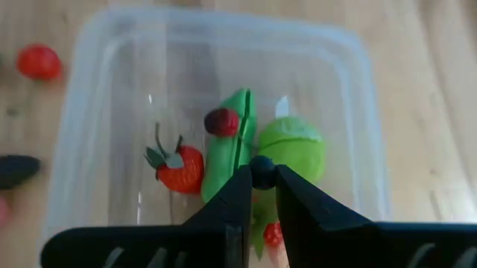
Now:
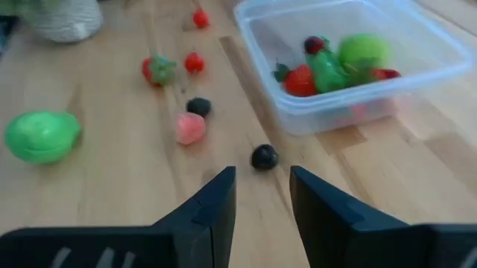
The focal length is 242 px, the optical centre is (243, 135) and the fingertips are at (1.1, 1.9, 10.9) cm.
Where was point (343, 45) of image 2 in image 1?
[262, 130]
